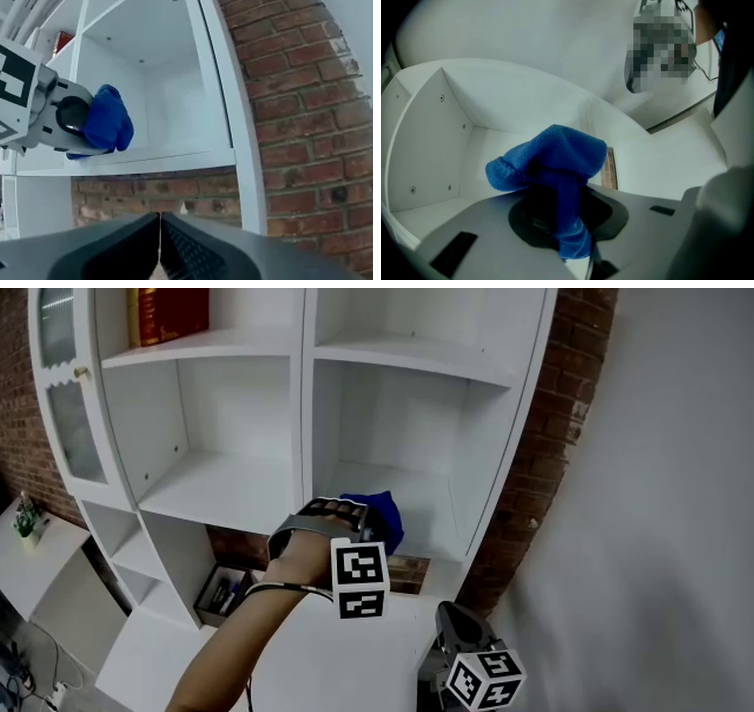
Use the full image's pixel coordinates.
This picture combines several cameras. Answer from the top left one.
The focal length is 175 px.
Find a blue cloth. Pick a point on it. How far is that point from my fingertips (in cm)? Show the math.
Where the fingertips would meet: at (153, 211), depth ≈ 10.7 cm
Blue cloth: at (107, 118), depth ≈ 22.3 cm
Forward = object depth - fingertip depth = 22.3 - 10.7 = 11.6 cm
Right of the fingertips ≈ -6.7 cm
Down from the fingertips ≈ -6.7 cm
Distance = √(forward² + right² + down²) = √(11.6² + (-6.7)² + (-6.7)²) = 15.0 cm
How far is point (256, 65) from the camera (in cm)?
43.0
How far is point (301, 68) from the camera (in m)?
0.367
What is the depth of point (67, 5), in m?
0.555
